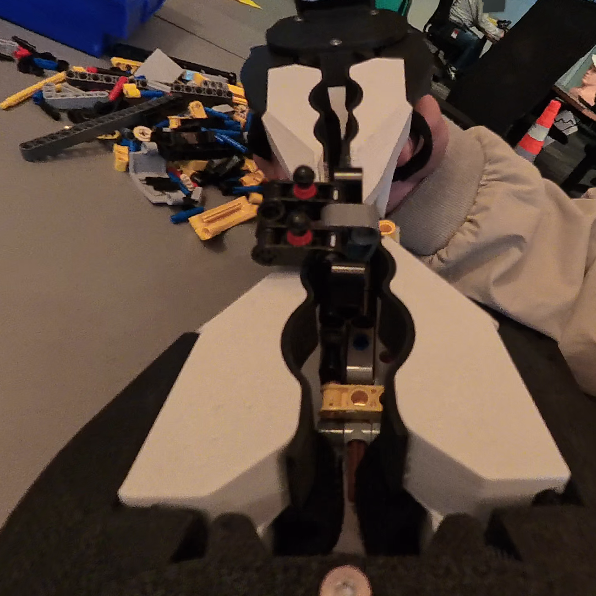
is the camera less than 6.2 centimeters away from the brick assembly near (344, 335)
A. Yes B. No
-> B. No
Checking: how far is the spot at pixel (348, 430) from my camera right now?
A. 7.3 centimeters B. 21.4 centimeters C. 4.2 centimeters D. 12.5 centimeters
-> D. 12.5 centimeters
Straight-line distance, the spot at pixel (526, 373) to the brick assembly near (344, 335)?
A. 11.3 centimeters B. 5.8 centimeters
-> B. 5.8 centimeters
